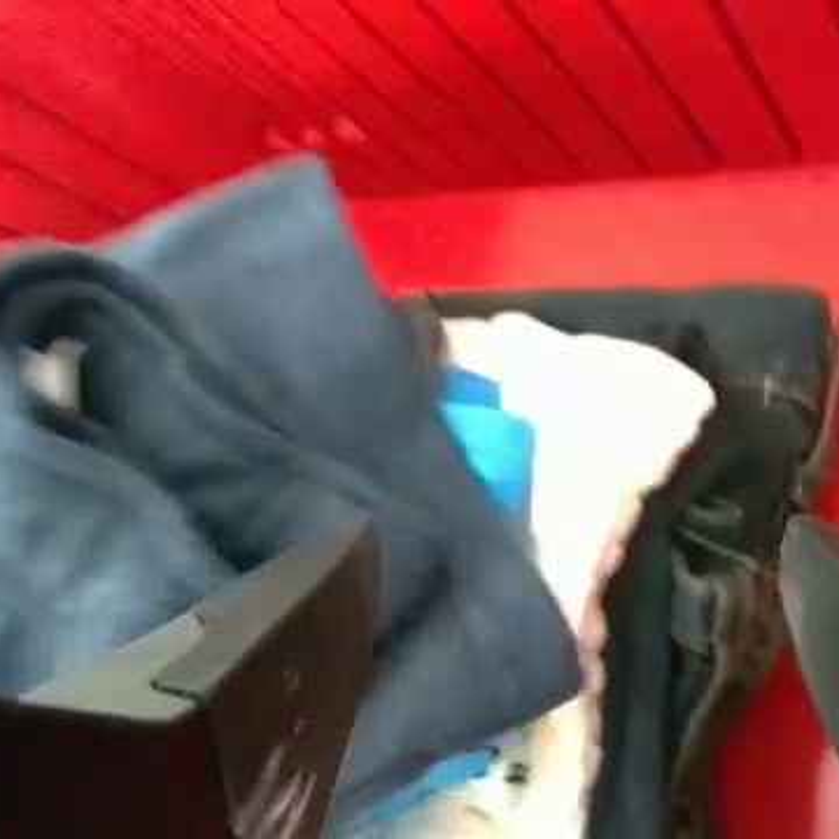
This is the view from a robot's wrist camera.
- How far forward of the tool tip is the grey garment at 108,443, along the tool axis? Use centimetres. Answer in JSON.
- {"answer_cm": 4.8}
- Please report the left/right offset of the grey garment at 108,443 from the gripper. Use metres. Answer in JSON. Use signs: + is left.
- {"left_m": 0.095}
